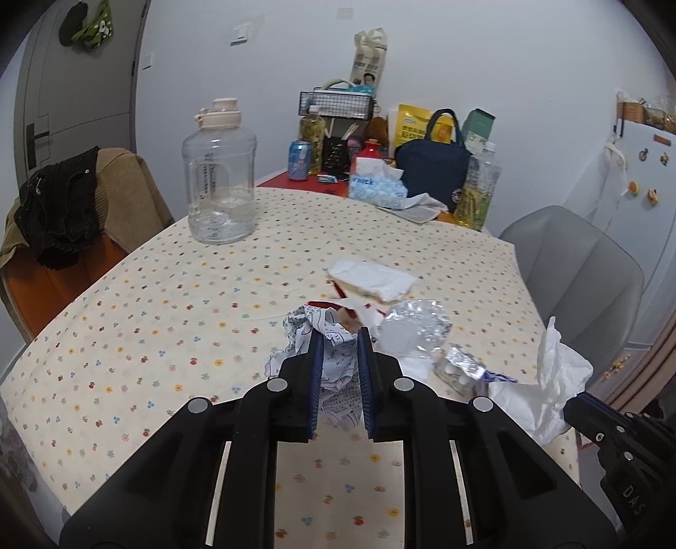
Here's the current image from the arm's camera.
Work out how far the folded white tissue at (372, 277) is from the foil blister strip at (461, 368). about 158 mm
Looking from the camera, how much further away is the dotted tablecloth at (169, 321) than the crumpled printed paper at (334, 363)? about 122 mm
Need depth of the navy bag at (435, 169) from the camera. about 628 mm
